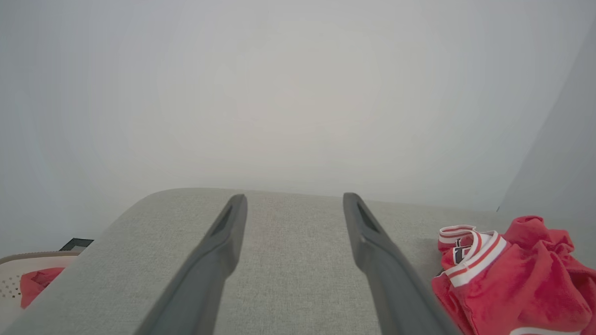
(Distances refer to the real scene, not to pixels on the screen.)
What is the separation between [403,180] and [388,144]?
12.0cm

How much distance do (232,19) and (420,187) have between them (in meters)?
0.610

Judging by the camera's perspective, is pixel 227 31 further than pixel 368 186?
No

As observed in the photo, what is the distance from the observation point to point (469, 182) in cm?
65.7

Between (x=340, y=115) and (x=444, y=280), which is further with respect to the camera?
(x=340, y=115)

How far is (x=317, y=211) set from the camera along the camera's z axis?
1.362ft

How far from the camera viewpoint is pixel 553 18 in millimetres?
468

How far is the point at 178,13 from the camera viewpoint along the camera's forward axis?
458mm

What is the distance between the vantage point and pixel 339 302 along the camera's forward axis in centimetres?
26.8

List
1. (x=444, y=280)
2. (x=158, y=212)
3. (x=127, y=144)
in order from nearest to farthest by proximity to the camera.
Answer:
(x=444, y=280) < (x=158, y=212) < (x=127, y=144)

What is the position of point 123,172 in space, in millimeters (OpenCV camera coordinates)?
(-458, 14, 628)

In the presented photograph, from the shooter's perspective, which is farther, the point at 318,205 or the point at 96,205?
the point at 96,205

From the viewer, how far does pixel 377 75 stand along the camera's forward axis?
1.726 feet

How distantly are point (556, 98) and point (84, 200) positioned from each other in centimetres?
125.9

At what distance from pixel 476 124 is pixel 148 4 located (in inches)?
30.24

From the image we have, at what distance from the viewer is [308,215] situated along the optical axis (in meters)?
0.401

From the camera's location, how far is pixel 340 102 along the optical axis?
0.552 m

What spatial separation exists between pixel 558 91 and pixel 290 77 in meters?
0.636

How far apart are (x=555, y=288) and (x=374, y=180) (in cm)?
45.7

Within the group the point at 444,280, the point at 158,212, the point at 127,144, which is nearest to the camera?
the point at 444,280

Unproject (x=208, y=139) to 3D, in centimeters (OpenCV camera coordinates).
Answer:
(-21.7, -6.9, 58.9)

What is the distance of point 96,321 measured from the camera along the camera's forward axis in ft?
0.808

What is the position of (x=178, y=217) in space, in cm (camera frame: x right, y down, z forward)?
(-19.5, 8.3, 39.9)
